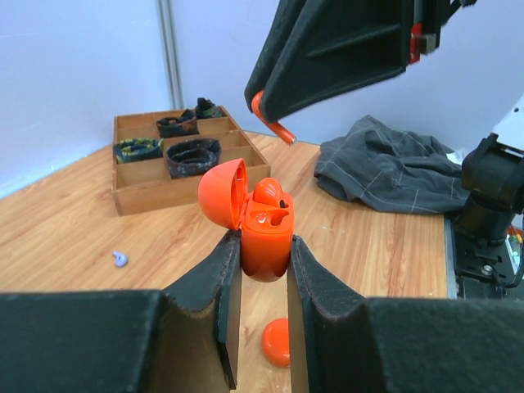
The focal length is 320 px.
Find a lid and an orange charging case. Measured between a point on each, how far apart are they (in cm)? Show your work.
Lid: at (223, 187), depth ~ 12.1 cm
Orange charging case: at (264, 219), depth ~ 12.3 cm
Offset across the image ~ 2.0 cm
Depth offset = 12.3 - 12.1 = 0.2 cm
Distance = sqrt(offset across the image**2 + depth offset**2) = sqrt(2.0**2 + 0.2**2) = 2.0 cm
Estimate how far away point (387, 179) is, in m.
0.546
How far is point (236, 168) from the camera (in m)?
0.131
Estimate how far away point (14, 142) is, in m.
0.576
